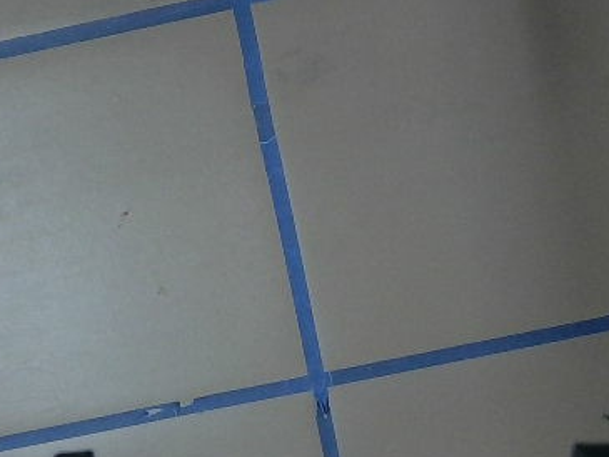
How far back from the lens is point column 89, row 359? 0.485 m.
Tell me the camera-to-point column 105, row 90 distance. 0.448 m.
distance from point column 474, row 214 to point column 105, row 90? 0.233 m.
